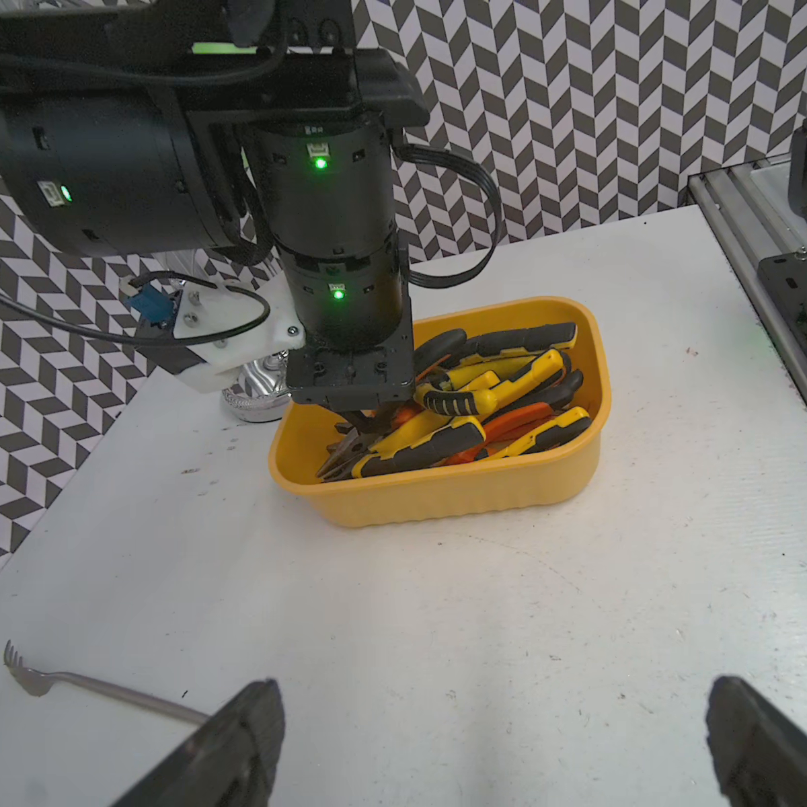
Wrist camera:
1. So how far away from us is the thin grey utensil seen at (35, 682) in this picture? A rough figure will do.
Looks like 332 millimetres.
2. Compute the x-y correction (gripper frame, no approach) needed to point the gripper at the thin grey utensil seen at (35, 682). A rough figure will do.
It's 323 millimetres to the left and 214 millimetres down in the gripper's frame.
